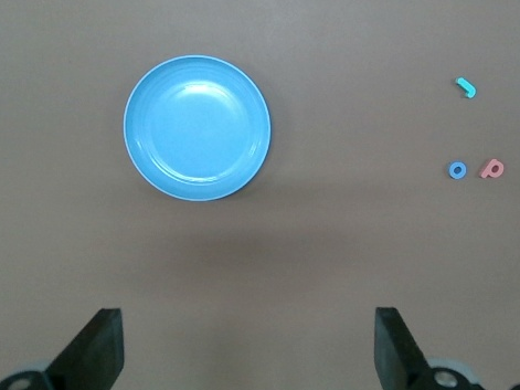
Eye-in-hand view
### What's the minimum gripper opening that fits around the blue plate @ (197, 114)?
Approximately 7.7 inches.

